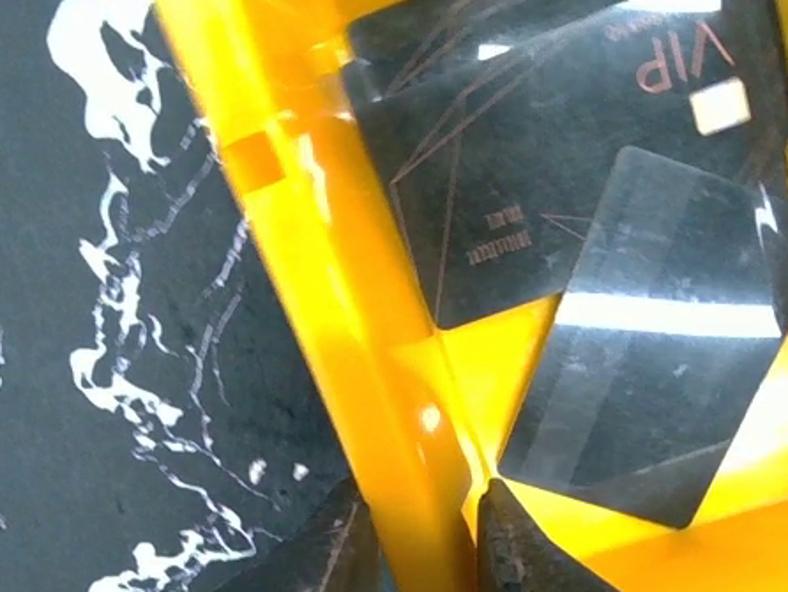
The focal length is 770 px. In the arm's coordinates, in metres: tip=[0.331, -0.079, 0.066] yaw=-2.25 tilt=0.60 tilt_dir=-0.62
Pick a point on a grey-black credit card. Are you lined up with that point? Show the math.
Grey-black credit card: at (499, 140)
Where the gripper would land if lowered vertically: (428, 490)
Error right in the image ≈ 0.013 m
Error up in the image ≈ 0.066 m
Image right, in the arm's axes = (cos(yaw), sin(yaw)) = (cos(-2.25), sin(-2.25)) = (-0.628, -0.778)
Image up, in the arm's axes = (-sin(yaw), cos(yaw)) = (0.778, -0.628)
Move = error right × image right + error up × image up = 0.013 × (-0.628, -0.778) + 0.066 × (0.778, -0.628) = (0.043, -0.052) m
Goal = tip + move = (0.331, -0.079) + (0.043, -0.052) = (0.374, -0.131) m
Distance to move = √(0.043² + (-0.052)²) = 0.067 m
Lined up (within 0.02 m)? 0.067 ≥ 0.02, so no
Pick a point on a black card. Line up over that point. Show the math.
Black card: at (700, 260)
Where the gripper would land if lowered vertically: (428, 490)
Error right in the image ≈ 0.060 m
Error up in the image ≈ 0.041 m
Image right, in the arm's axes = (cos(yaw), sin(yaw)) = (cos(-2.25), sin(-2.25)) = (-0.628, -0.778)
Image up, in the arm's axes = (-sin(yaw), cos(yaw)) = (0.778, -0.628)
Move = error right × image right + error up × image up = 0.060 × (-0.628, -0.778) + 0.041 × (0.778, -0.628) = (-0.006, -0.072) m
Goal = tip + move = (0.331, -0.079) + (-0.006, -0.072) = (0.325, -0.151) m
Distance to move = √((-0.006)² + (-0.072)²) = 0.072 m
Lined up before moving (within 0.02 m)? 0.072 ≥ 0.02, so no
